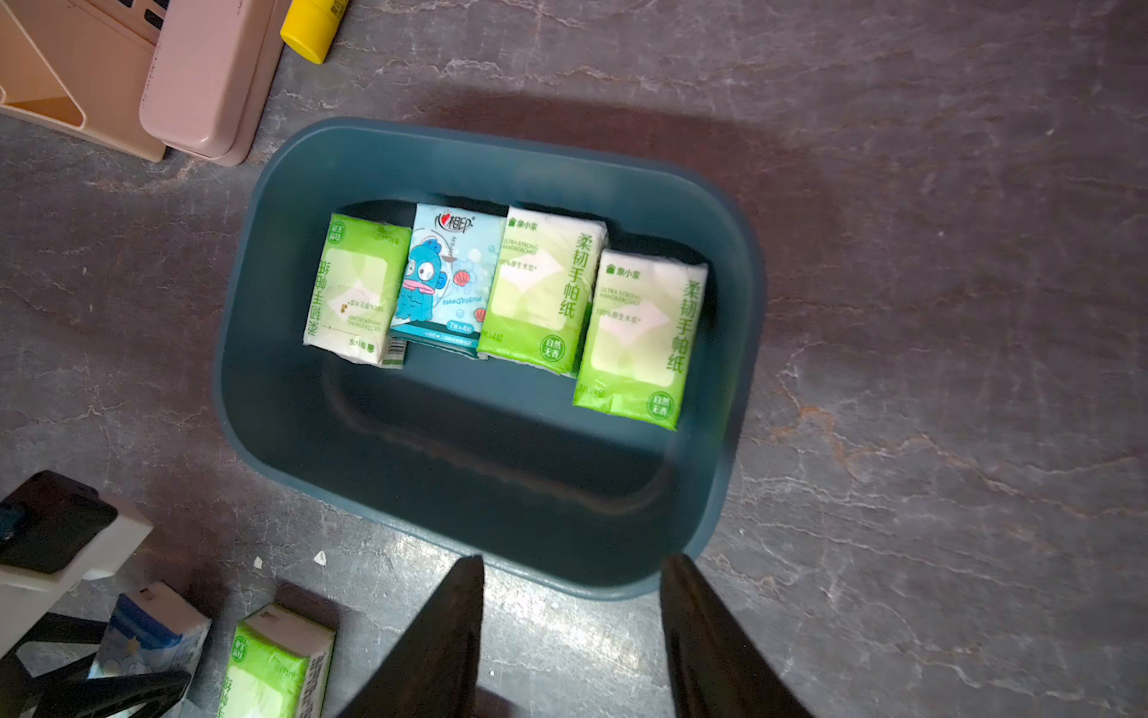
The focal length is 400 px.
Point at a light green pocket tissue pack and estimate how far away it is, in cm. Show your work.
Position in the image: (647, 295)
Edges: (589, 327), (692, 348)
Apparent span = √((692 - 589)² + (348 - 327)²) = 105 px
Physical span ≈ 4.9 cm
Distance = focal length × physical span / apparent span = 400 × 4.9 / 105 = 18.7 cm
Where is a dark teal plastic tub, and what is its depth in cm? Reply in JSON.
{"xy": [456, 450], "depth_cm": 23.7}
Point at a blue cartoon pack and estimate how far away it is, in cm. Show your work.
Position in the image: (456, 240)
Edges: (432, 345), (461, 210)
Apparent span = √((461 - 432)² + (345 - 210)²) = 138 px
Physical span ≈ 6.9 cm
Distance = focal length × physical span / apparent span = 400 × 6.9 / 138 = 20.0 cm
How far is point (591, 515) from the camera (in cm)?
21.6
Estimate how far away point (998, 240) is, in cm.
19.1
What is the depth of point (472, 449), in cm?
23.5
